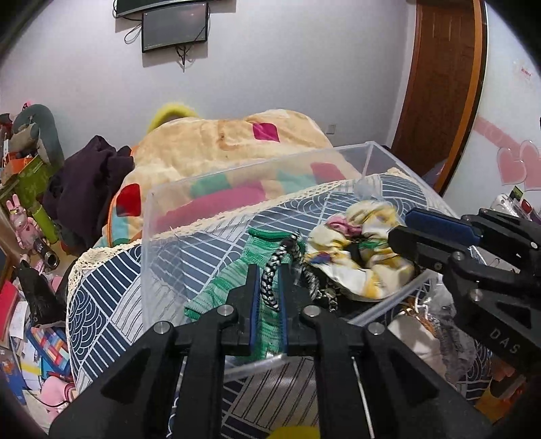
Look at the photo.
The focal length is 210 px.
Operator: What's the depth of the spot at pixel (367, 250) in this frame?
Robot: About 14.0 centimeters.
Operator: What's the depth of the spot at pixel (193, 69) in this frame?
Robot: About 97.7 centimeters.
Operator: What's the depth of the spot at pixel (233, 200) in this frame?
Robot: About 21.1 centimeters.
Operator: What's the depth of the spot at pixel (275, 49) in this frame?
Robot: About 105.3 centimeters.
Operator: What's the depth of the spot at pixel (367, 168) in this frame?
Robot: About 24.2 centimeters.
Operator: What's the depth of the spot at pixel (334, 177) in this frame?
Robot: About 24.4 centimeters.
